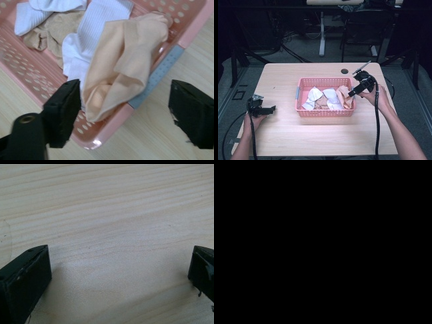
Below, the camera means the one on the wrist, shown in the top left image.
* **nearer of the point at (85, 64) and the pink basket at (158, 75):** pink basket at (158, 75)
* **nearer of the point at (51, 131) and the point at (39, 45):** point at (51, 131)
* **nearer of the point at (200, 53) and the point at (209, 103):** point at (209, 103)
